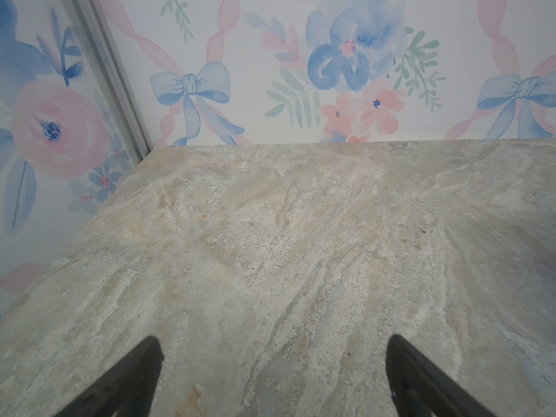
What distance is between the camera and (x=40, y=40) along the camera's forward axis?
0.971 feet

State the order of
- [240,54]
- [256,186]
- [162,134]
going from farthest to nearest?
[162,134] > [240,54] > [256,186]

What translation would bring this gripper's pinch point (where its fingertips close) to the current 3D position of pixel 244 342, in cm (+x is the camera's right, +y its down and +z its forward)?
(-2.5, 4.7, 8.9)

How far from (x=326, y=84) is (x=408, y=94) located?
0.467 feet

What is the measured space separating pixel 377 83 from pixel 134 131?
1.438ft

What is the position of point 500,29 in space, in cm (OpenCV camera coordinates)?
(32.8, -24.8, 35.5)

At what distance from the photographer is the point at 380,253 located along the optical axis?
0.797 ft

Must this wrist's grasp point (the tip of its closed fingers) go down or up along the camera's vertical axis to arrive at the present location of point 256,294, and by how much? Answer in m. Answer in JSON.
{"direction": "down", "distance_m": 0.021}

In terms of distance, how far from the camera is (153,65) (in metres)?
0.393

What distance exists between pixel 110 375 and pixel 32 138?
0.349m

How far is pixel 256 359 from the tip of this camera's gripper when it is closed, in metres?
0.097

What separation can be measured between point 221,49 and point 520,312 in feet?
1.542

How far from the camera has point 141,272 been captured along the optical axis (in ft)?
0.773

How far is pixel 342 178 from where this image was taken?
1.143ft

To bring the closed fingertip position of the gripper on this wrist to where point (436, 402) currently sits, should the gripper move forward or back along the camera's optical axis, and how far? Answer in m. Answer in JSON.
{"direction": "back", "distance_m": 0.028}

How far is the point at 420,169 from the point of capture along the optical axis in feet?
1.178

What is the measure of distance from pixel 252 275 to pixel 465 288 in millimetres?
194

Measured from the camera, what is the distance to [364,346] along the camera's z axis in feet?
0.582

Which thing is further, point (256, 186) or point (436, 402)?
point (256, 186)

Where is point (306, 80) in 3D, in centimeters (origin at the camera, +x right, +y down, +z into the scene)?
(4.7, -20.1, 39.7)

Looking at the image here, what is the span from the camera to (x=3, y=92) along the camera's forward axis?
25.4cm

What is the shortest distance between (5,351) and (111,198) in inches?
7.70

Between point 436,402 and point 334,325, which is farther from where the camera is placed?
point 334,325

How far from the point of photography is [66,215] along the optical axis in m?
0.315

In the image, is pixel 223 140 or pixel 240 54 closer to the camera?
pixel 240 54

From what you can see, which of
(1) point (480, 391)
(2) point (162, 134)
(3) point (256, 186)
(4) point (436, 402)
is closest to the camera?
(4) point (436, 402)

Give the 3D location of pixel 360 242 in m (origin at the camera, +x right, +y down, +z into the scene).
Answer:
(0.089, 0.035, 0.255)
